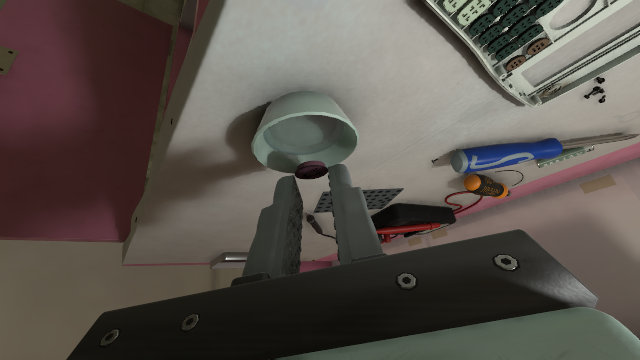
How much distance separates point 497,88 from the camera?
0.540 feet

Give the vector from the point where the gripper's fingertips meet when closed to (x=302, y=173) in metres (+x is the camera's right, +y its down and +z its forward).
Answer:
(-0.007, -0.007, -0.005)

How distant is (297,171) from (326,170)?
0.054 feet

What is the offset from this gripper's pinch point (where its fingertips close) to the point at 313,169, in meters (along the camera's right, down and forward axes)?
(-0.001, -0.009, -0.009)

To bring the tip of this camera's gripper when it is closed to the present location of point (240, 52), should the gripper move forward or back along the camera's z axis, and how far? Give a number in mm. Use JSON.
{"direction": "back", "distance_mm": 34}

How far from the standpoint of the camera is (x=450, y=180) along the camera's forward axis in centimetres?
29.5

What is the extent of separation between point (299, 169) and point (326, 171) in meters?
0.016

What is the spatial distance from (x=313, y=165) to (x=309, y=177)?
0.017m

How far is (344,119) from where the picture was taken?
0.137 m

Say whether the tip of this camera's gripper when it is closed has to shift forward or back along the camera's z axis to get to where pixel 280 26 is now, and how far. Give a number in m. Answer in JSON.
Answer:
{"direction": "back", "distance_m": 0.042}

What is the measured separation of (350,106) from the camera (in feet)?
0.531

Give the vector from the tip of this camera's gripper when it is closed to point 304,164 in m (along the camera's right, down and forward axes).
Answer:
(-0.006, -0.011, -0.010)

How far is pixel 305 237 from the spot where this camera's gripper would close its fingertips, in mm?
301

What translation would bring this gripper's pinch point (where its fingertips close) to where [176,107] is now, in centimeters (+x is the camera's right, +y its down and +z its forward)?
(-8.3, -4.7, 0.4)

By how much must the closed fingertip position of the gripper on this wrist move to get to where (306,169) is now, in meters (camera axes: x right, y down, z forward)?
(-0.004, -0.009, -0.010)

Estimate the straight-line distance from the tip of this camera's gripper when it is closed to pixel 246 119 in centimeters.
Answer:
5.9

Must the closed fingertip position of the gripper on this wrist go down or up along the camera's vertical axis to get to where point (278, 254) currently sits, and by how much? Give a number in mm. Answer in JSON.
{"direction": "down", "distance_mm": 24}

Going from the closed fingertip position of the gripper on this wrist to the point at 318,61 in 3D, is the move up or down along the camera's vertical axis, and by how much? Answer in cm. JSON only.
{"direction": "up", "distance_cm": 6.2}

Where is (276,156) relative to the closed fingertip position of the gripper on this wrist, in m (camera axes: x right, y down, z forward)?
(-0.026, -0.019, 0.022)

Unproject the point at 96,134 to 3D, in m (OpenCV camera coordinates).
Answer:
(-0.406, -0.083, 0.474)
